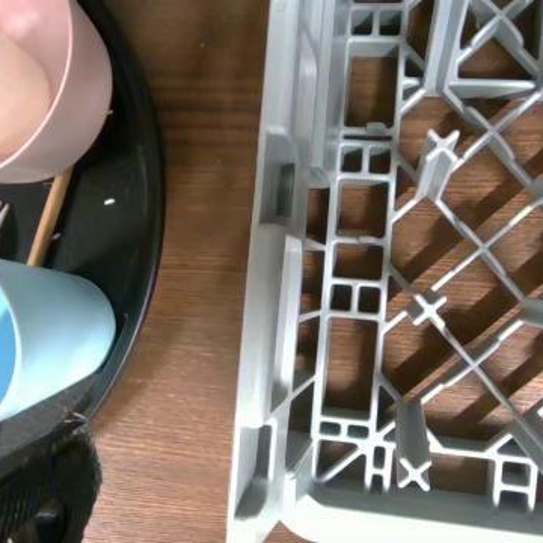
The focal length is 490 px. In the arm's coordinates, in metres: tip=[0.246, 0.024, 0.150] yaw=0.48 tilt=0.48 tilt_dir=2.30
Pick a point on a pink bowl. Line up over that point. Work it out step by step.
Pink bowl: at (49, 27)
Going straight down, the gripper lands at: (368, 349)
Error right in the image ~ -0.172 m
Error up in the image ~ 0.173 m
Image right, in the arm's axes = (cos(yaw), sin(yaw)) = (cos(0.48), sin(0.48)) = (0.887, 0.462)
Image up, in the arm's axes = (-sin(yaw), cos(yaw)) = (-0.462, 0.887)
Move = error right * image right + error up * image up = -0.172 * (0.887, 0.462) + 0.173 * (-0.462, 0.887) = (-0.232, 0.074) m
Goal = tip + move = (0.246, 0.024) + (-0.232, 0.074) = (0.014, 0.098) m
Distance to move = sqrt((-0.232)**2 + 0.074**2) = 0.244 m
Already lined up (within 0.02 m)? 0.244 >= 0.02, so no
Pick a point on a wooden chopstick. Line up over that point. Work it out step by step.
Wooden chopstick: at (58, 189)
Going straight down, the gripper lands at: (368, 349)
Error right in the image ~ -0.173 m
Error up in the image ~ 0.086 m
Image right, in the arm's axes = (cos(yaw), sin(yaw)) = (cos(0.48), sin(0.48)) = (0.887, 0.462)
Image up, in the arm's axes = (-sin(yaw), cos(yaw)) = (-0.462, 0.887)
Move = error right * image right + error up * image up = -0.173 * (0.887, 0.462) + 0.086 * (-0.462, 0.887) = (-0.193, -0.004) m
Goal = tip + move = (0.246, 0.024) + (-0.193, -0.004) = (0.053, 0.020) m
Distance to move = sqrt((-0.193)**2 + (-0.004)**2) = 0.193 m
Already lined up (within 0.02 m)? 0.193 >= 0.02, so no
